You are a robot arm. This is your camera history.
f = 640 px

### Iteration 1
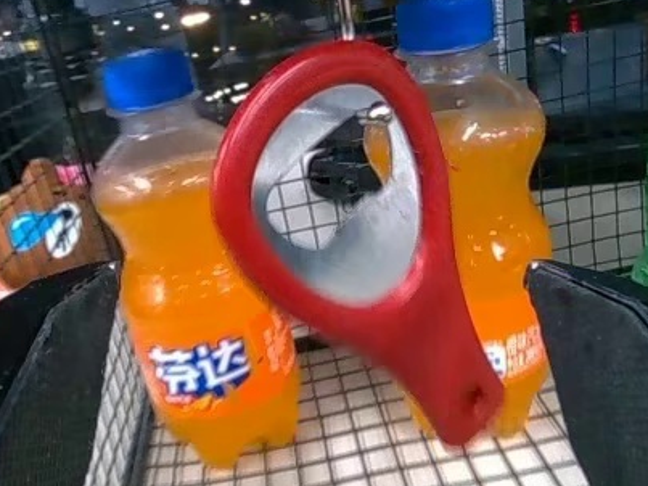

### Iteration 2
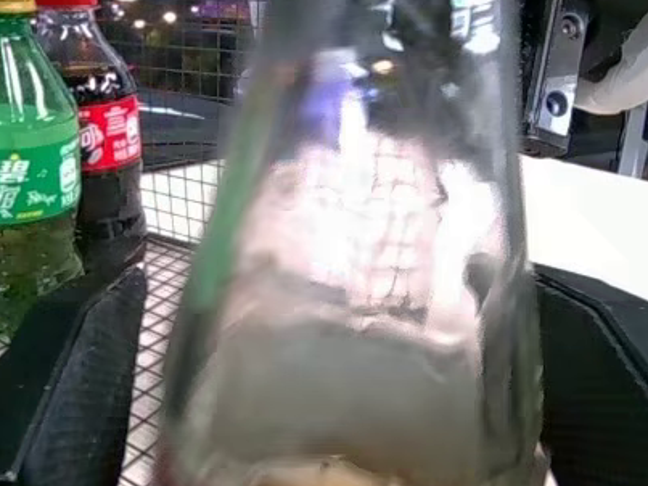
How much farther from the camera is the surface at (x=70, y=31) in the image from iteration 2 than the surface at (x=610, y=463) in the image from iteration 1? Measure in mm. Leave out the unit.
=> 216
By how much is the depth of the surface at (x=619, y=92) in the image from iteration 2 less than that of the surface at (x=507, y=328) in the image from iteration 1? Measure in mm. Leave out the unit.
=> 54
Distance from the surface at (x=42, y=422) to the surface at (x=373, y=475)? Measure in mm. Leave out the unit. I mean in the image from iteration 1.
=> 199
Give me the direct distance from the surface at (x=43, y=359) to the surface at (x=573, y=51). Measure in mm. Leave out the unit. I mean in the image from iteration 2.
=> 137
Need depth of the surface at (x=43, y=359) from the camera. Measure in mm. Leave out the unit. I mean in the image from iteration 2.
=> 66
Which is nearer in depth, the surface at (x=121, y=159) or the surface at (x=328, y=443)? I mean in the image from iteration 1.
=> surface at (x=121, y=159)
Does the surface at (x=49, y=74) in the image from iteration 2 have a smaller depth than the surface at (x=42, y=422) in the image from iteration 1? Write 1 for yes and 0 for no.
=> 0
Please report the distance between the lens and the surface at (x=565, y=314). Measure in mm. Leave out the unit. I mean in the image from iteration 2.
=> 81
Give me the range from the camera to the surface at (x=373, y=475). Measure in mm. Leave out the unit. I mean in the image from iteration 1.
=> 247
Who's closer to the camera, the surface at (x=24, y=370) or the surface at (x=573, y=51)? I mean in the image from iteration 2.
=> surface at (x=24, y=370)
